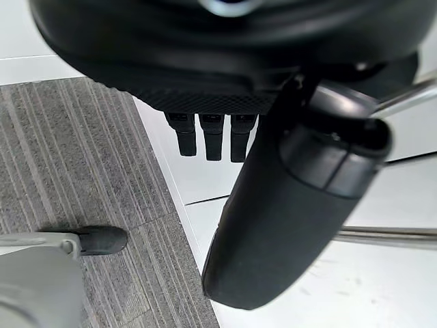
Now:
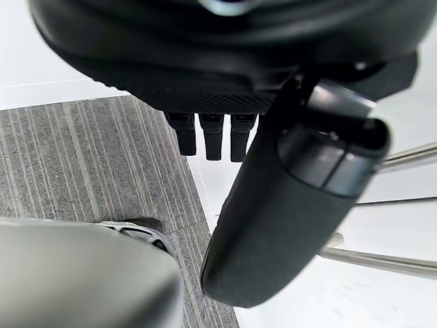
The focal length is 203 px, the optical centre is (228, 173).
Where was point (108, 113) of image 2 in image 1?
[56, 97]
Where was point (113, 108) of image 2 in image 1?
[62, 91]
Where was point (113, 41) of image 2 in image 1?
on the gripper
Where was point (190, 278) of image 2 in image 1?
[162, 271]
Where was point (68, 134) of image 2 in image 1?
[9, 122]
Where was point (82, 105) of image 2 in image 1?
[24, 89]
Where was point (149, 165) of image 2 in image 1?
[108, 155]
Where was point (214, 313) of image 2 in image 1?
[189, 304]
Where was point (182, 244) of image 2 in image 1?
[151, 238]
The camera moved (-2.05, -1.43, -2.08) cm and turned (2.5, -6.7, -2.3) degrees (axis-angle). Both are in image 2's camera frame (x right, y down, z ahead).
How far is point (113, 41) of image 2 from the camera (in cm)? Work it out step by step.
Same point in image 1: it moves with the camera, so can't triangulate
Estimated depth ≈ 4.3 cm
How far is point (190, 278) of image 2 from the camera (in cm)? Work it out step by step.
Same point in image 1: (162, 271)
Lens distortion: small
Corrected for the turn = (162, 271) rotated by (-2.5, 6.7, 2.3) degrees = (182, 277)
Shift in x = 182 − 190 = -8 px, too small to triangulate
Estimated depth ≈ 61.8 cm
